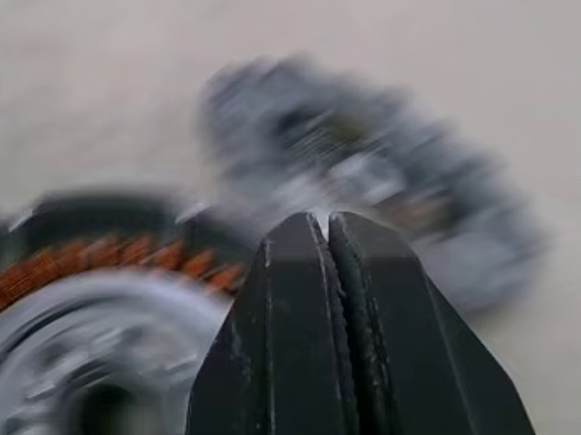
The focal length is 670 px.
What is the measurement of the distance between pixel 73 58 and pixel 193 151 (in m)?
0.053

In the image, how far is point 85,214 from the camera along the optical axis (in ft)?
0.454

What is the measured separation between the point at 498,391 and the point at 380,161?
0.120m

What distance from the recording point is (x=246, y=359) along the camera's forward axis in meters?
0.068

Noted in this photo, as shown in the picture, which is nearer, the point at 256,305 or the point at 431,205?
the point at 256,305

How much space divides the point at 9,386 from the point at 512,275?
0.110 meters

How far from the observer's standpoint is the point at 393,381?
0.065 metres

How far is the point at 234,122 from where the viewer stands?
0.526ft

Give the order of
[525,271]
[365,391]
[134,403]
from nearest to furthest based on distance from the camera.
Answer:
[365,391] → [134,403] → [525,271]

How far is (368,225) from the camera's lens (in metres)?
0.089

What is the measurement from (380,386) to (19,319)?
8.4cm

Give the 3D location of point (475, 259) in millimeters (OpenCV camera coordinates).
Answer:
(43, 10, 159)

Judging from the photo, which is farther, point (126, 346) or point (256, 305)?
point (126, 346)

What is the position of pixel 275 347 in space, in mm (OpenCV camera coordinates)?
(-2, 13, 67)

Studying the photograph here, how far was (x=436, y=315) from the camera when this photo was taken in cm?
7.3

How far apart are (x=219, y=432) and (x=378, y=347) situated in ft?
0.059

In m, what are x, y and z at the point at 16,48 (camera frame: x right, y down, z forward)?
(-0.086, -0.053, 0.202)

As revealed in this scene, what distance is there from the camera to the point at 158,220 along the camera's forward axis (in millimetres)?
143

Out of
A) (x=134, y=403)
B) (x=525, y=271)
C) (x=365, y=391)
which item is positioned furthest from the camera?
(x=525, y=271)

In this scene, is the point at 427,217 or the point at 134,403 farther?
the point at 427,217

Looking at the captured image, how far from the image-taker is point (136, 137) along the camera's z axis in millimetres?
189

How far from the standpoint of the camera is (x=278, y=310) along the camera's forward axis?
0.234ft

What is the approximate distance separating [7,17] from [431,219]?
0.492 feet
